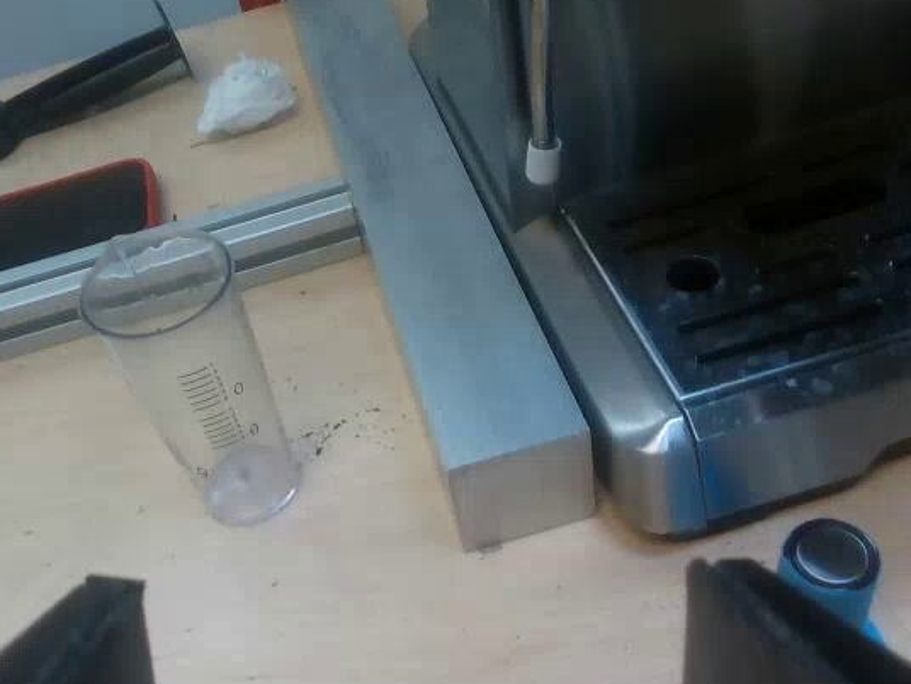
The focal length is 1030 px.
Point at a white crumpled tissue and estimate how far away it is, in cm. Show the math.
Pixel: (245, 94)
Edge pixels: (203, 109), (290, 80)
Apparent size = sqrt((290 - 203)^2 + (109 - 80)^2) = 92 px
Real size: about 5.4 cm
Distance = focal length * real size / apparent size = 1030 * 5.4 / 92 = 60.5 cm
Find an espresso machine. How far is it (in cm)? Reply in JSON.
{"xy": [741, 315], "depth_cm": 36.4}
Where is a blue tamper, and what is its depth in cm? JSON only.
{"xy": [830, 562], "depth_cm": 28.3}
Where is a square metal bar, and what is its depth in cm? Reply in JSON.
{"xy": [452, 281], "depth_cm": 41.5}
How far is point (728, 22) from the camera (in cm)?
38.0
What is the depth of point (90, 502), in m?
0.442
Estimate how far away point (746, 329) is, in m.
0.360
